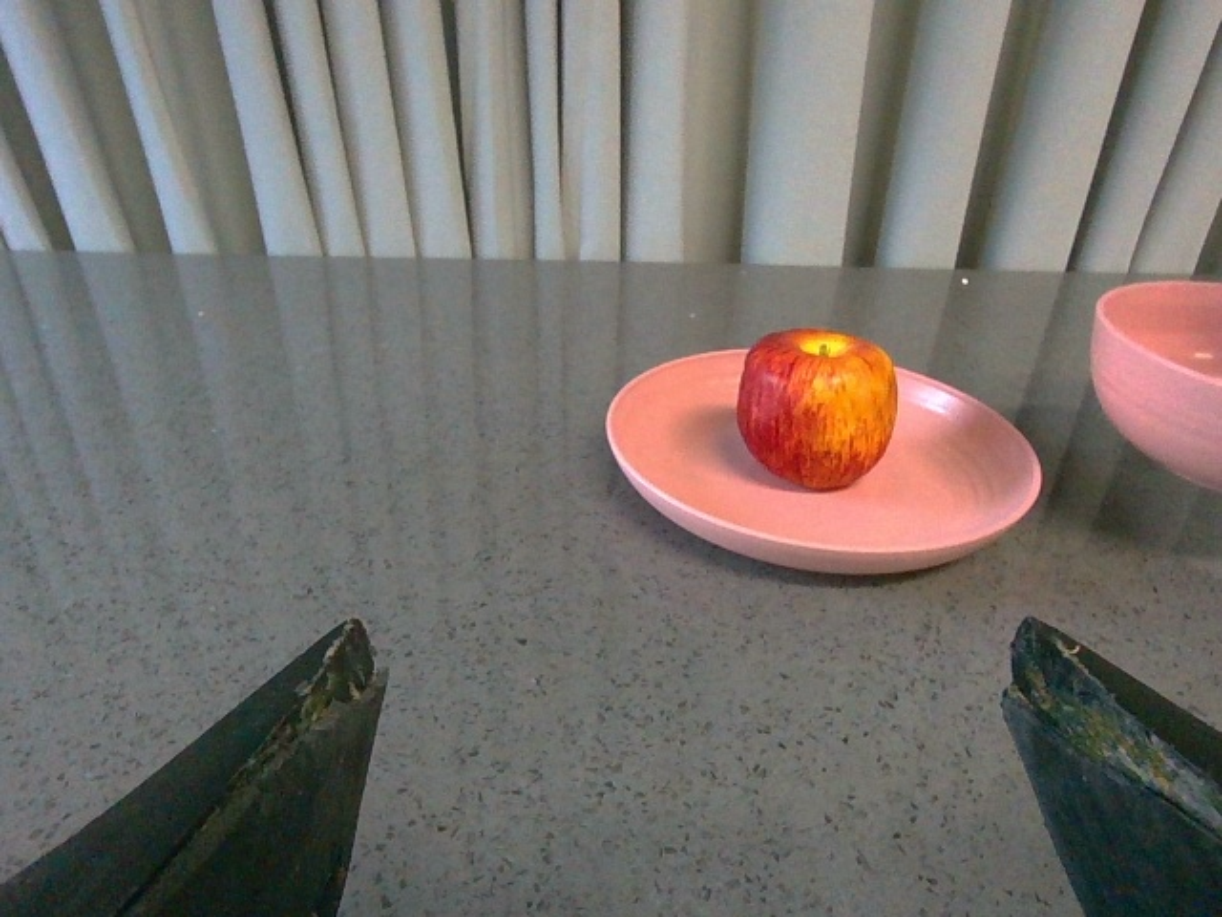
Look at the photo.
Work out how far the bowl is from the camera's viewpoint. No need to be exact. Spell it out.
twenty-eight centimetres
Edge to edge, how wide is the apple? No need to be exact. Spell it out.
seven centimetres
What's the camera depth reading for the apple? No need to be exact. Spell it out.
thirty-two centimetres
